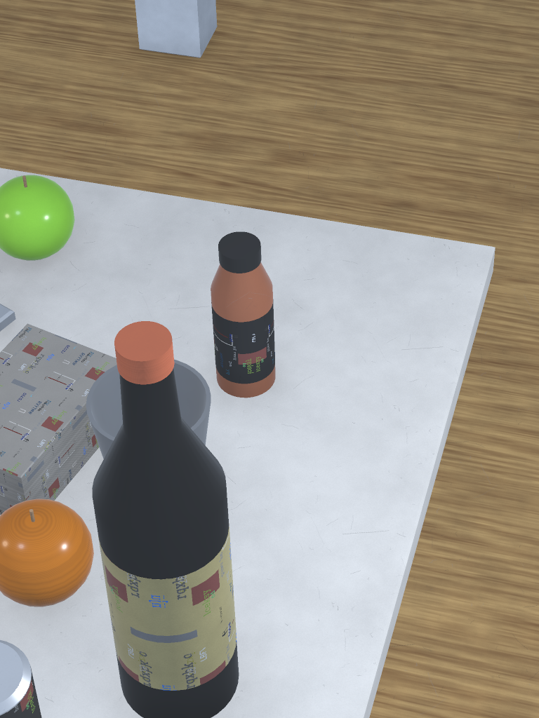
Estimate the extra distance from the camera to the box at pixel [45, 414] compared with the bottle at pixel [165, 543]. about 0.25 meters
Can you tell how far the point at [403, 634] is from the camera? about 2.02 meters
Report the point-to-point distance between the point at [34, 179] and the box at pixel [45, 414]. about 0.25 meters
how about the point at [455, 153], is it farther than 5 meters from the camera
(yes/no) no
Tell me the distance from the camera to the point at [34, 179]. about 1.35 meters
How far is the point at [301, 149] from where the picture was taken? about 2.70 meters
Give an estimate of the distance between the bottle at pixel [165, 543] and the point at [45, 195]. about 0.48 meters
